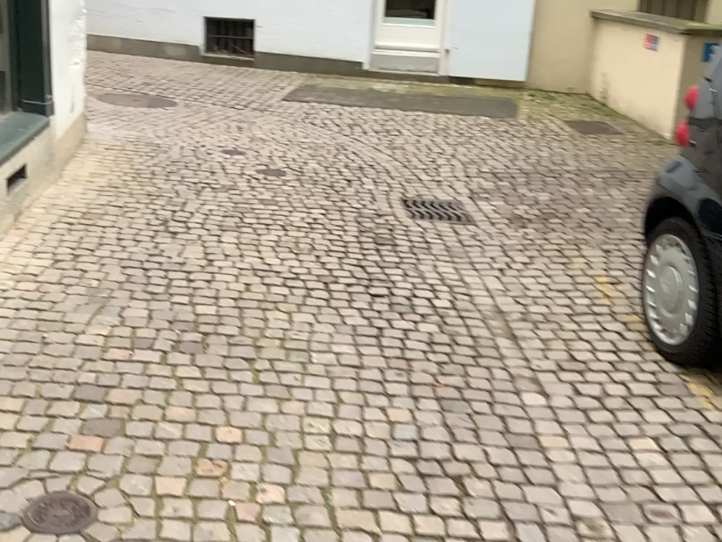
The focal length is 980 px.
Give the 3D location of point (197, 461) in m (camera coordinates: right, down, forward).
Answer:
(-0.48, 0.56, 2.90)

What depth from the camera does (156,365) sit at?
351 centimetres

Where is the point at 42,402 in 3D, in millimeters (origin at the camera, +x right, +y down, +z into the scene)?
(-1034, 429, 3126)

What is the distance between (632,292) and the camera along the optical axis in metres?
4.85

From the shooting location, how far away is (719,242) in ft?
12.0

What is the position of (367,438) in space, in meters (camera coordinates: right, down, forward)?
(0.02, 0.54, 3.18)

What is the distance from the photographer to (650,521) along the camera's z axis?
9.53 feet

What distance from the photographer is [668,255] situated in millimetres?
3899

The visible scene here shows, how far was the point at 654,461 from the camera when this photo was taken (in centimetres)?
324

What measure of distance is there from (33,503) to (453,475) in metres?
1.24

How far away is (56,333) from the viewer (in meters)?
3.66

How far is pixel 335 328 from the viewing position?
13.4ft

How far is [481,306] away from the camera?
14.9 ft
